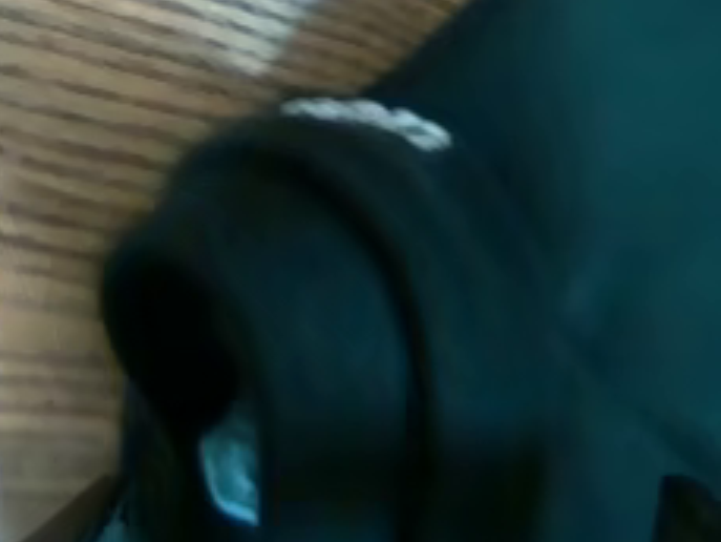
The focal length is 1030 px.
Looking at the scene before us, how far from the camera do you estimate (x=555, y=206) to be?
0.121m

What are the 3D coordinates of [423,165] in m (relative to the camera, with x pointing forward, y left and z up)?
(0.111, -0.007, 0.012)

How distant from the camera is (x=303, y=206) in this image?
0.106m

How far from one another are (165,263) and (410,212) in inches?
1.01

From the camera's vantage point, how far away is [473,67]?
0.117 m

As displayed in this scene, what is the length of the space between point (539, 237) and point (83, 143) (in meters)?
0.053

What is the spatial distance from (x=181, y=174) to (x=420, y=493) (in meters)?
0.043

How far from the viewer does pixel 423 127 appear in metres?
0.115

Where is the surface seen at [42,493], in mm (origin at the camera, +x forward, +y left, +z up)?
(118, 35, -24)

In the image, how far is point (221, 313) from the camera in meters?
0.102

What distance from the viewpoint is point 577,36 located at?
116 mm

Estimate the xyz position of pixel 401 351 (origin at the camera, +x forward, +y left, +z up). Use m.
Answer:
(0.108, -0.004, -0.008)

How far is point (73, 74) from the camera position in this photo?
10.5 cm

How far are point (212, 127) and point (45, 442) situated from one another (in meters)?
0.039

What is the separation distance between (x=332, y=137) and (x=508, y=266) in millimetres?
26

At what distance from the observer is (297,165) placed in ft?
0.350

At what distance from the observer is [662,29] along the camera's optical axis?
0.118 metres
